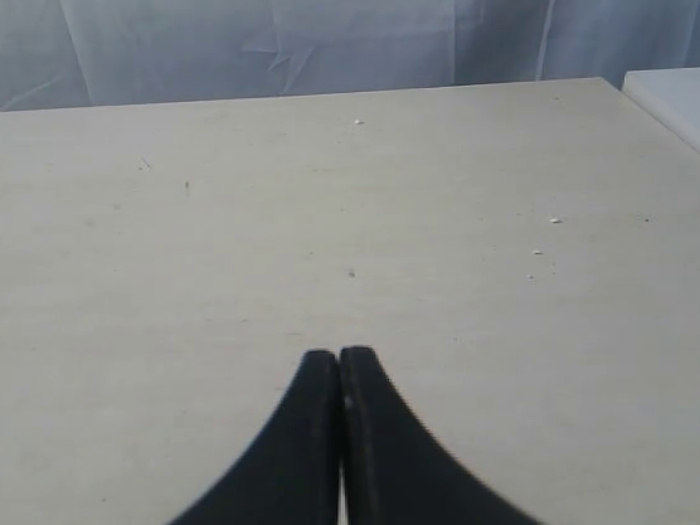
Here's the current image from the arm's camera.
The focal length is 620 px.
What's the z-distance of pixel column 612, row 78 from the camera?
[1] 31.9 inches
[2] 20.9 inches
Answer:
[1] 31.9 inches
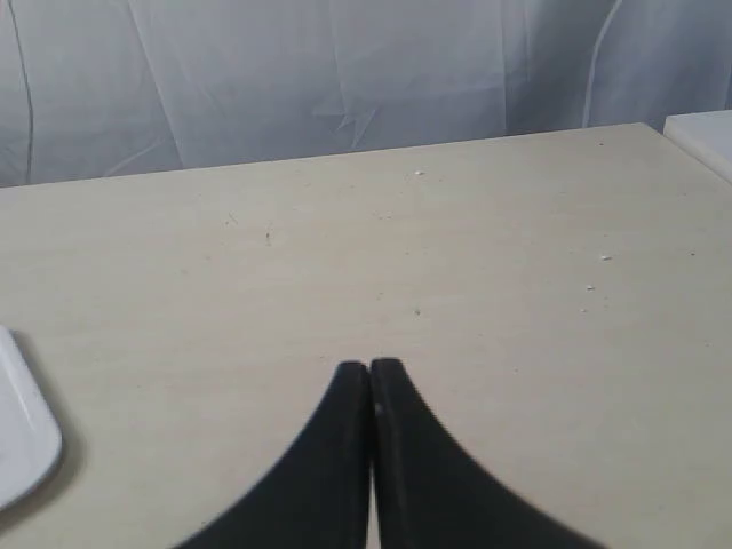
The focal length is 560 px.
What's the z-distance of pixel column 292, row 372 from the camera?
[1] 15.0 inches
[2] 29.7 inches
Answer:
[1] 15.0 inches
